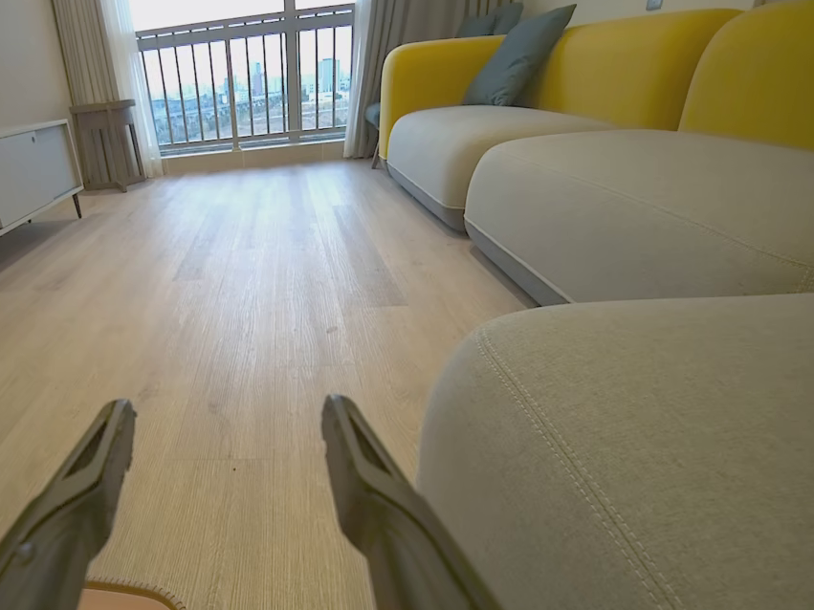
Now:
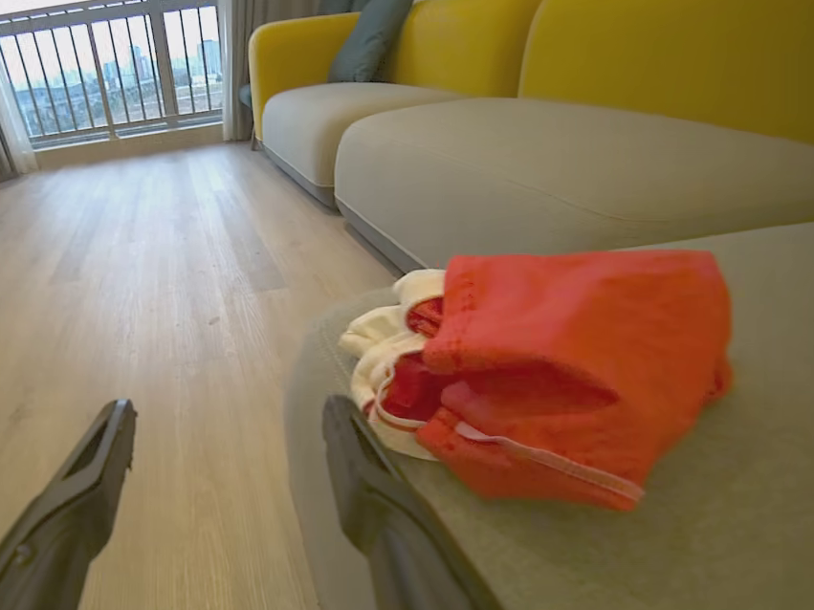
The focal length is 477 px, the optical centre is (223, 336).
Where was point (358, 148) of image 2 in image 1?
[497, 172]
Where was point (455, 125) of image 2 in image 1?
[613, 155]
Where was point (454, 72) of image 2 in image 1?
[609, 100]
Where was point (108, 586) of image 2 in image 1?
[227, 556]
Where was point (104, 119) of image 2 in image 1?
[230, 131]
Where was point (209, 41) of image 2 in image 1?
[333, 60]
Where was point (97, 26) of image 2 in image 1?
[234, 43]
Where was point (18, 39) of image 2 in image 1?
[160, 53]
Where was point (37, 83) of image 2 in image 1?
[172, 94]
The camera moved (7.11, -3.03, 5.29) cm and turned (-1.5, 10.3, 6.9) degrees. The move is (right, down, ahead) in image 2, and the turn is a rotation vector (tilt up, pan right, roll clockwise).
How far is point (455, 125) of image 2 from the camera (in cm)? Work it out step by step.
In image 1: (613, 155)
Lens distortion: too large to triangulate
Depth by eye ≈ 110.5 cm
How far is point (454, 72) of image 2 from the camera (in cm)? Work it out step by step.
In image 1: (609, 100)
Lens distortion: too large to triangulate
Depth by eye ≈ 176.7 cm
